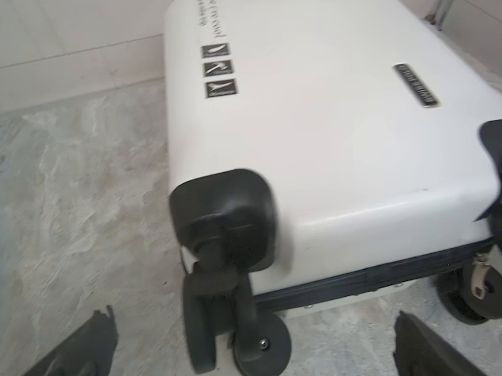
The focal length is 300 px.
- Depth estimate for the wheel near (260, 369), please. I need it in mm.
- Roughly 309 mm.
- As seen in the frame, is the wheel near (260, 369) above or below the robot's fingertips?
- In the frame, the wheel near (260, 369) is below the robot's fingertips.
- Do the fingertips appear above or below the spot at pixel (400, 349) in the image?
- In the image, the fingertips are above the spot at pixel (400, 349).
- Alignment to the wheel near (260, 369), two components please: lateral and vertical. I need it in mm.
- 9 mm right and 234 mm down should do it.
